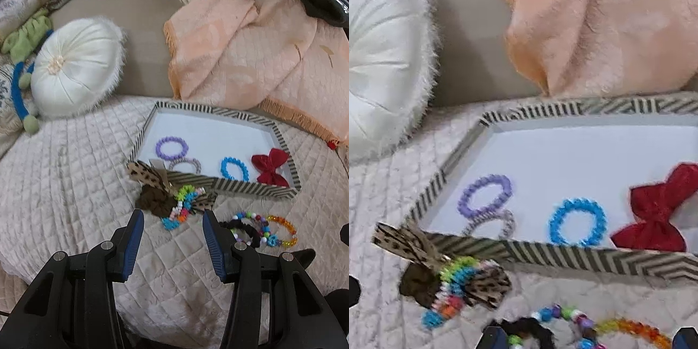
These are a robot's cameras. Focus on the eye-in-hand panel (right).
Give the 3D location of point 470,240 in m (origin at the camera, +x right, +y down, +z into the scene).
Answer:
(-0.051, 0.060, 0.337)

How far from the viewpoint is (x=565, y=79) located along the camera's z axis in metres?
0.564

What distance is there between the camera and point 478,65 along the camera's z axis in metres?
0.692

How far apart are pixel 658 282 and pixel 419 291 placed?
8.74 inches

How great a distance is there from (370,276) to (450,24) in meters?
0.484

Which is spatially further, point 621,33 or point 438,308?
point 621,33

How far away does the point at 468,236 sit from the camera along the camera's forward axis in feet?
1.101

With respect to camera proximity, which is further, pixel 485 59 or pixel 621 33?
pixel 485 59

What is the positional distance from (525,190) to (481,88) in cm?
37.5

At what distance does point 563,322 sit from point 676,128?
270 mm

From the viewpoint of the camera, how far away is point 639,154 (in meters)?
0.395

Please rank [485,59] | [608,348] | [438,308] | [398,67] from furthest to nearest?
[485,59]
[398,67]
[438,308]
[608,348]

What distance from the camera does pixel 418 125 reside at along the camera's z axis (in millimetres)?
650

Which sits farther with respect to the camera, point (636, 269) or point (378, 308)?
point (378, 308)

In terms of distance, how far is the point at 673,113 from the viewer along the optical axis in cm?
40.8

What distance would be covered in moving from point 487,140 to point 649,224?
0.303 m

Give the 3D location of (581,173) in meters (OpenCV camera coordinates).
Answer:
(0.064, -0.001, 0.403)

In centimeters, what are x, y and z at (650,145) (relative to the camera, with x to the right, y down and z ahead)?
(14.3, -3.6, 40.1)

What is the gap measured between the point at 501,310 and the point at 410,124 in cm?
43.3

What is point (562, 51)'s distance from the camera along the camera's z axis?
0.533 meters

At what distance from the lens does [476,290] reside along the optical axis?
31.9cm

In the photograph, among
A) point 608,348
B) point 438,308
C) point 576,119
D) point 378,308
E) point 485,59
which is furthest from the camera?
point 485,59

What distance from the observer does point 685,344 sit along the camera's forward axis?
0.300 feet
